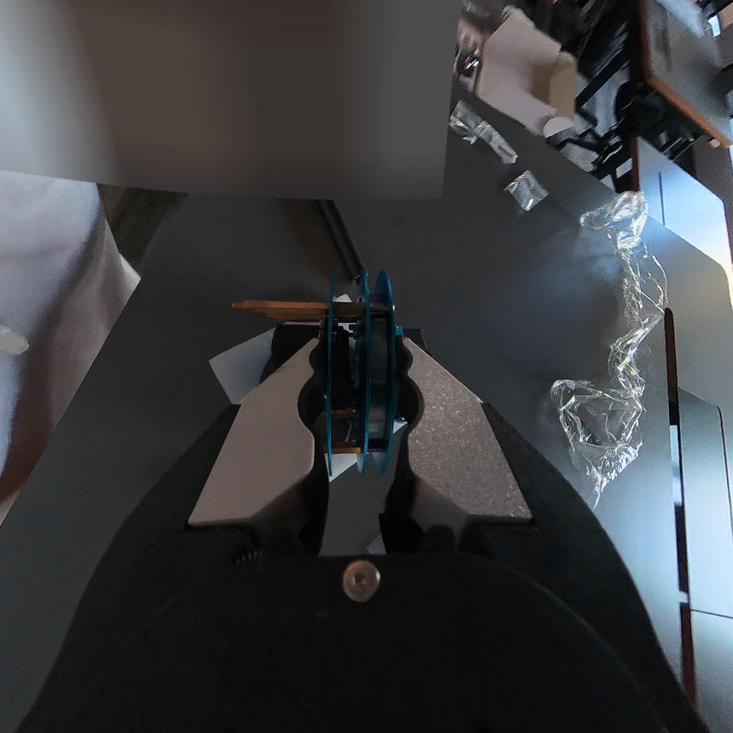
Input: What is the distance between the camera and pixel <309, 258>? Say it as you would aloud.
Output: two hundred sixty-three millimetres
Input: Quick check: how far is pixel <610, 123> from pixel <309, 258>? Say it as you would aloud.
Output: four thousand one hundred seventy-four millimetres
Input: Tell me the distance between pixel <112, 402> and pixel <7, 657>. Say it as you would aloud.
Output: one hundred thirty-three millimetres
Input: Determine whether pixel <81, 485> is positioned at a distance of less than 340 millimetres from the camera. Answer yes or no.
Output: yes
